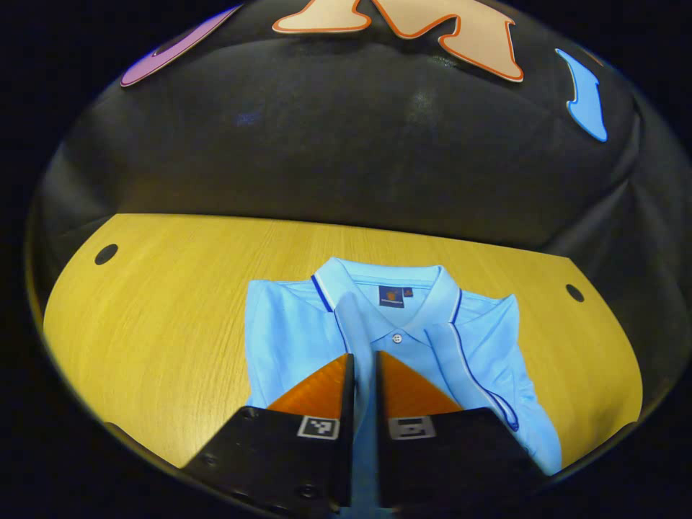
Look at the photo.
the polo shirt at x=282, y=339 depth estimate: 168 millimeters
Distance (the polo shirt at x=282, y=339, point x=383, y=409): 110 millimeters
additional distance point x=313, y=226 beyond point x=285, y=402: 225 millimeters
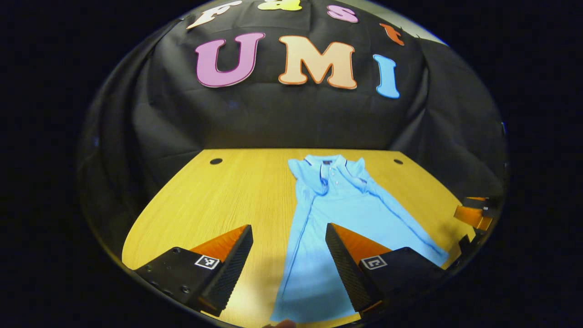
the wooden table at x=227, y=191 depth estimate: 368 millimeters
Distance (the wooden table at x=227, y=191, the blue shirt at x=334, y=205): 284 millimeters
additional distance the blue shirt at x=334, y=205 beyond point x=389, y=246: 126 millimeters
